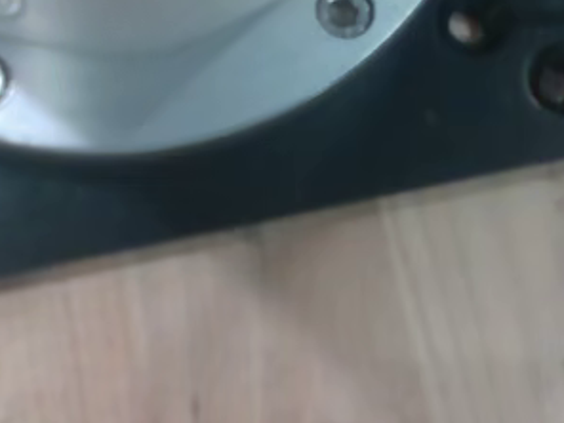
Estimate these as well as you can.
The direct distance between the black arm base plate near (x=162, y=206) and the point at (x=376, y=275) works out to four centimetres.
Measured from the camera, the black arm base plate near (x=162, y=206) is eighteen centimetres away.
The distance from the camera to the point at (x=435, y=250) is eighteen centimetres.
The depth at the point at (x=376, y=275) is eighteen centimetres.
The distance of the point at (x=176, y=187) from the point at (x=370, y=214) is about three centimetres.
